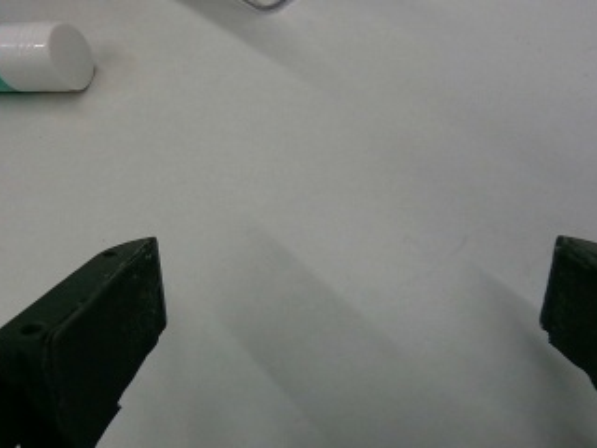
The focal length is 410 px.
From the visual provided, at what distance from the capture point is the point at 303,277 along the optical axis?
0.121 m

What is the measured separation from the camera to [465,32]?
15.8 centimetres

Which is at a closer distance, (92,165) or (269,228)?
(269,228)

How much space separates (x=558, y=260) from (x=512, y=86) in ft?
0.295

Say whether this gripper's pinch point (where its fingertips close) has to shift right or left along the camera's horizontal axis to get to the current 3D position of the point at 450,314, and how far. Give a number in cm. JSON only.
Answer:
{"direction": "right", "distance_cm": 2.8}

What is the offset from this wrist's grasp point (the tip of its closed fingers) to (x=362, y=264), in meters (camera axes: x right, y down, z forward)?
(0.006, 0.005, 0.008)

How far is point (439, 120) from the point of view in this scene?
140 millimetres

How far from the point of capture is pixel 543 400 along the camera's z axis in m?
0.096

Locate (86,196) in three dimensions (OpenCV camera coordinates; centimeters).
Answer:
(-7.6, -1.0, 14.8)

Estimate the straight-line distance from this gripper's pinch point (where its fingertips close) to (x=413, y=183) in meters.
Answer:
0.036

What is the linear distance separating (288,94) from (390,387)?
0.110 meters

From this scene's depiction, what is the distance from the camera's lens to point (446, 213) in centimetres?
12.3

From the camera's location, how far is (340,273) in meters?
0.120

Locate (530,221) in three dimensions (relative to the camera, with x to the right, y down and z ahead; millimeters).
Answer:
(69, -1, 118)

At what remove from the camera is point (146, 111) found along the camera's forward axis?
0.164 m

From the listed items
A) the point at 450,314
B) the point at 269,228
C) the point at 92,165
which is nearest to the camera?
the point at 450,314

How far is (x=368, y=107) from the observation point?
0.483 ft

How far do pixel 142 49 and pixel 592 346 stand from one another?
193 millimetres

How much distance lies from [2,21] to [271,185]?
0.591 ft

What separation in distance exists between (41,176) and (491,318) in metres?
0.163

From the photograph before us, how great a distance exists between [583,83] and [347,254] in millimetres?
105

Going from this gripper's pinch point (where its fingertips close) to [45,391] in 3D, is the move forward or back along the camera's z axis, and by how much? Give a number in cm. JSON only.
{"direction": "back", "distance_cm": 5.5}

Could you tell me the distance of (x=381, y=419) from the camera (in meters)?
0.100

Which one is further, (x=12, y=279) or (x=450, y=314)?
(x=12, y=279)

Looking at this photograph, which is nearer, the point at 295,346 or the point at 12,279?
the point at 295,346

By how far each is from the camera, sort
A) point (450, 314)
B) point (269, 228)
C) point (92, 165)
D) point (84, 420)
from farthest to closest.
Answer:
point (92, 165)
point (269, 228)
point (450, 314)
point (84, 420)

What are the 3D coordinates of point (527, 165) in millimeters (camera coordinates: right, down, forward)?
(73, -19, 127)
